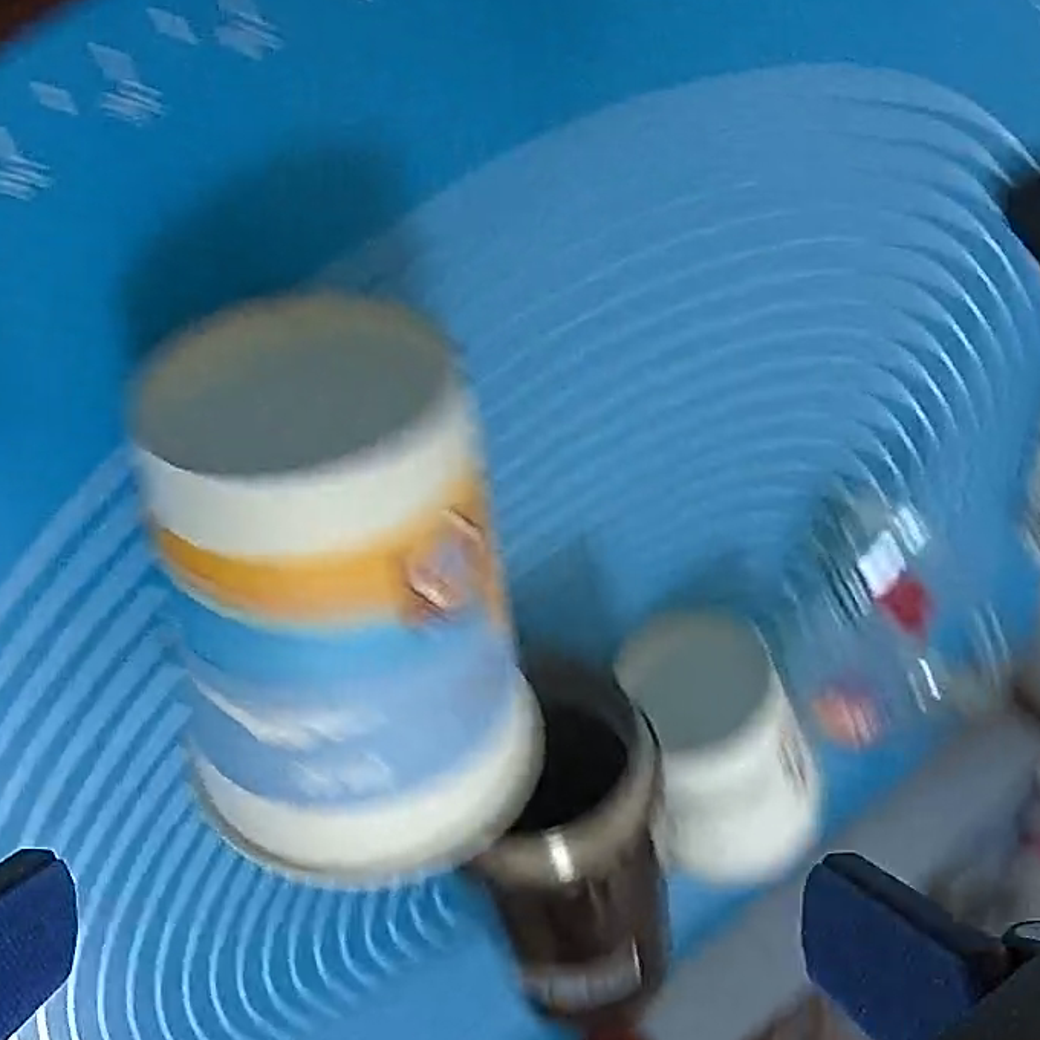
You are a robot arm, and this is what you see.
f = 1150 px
need width of the white paper cup at (306, 442)
I need it in cm.
5.1
How long is it, the white paper cup at (306, 442) (cm)?
9.9
Camera-to-white paper cup at (306, 442) range (cm)?
15.8
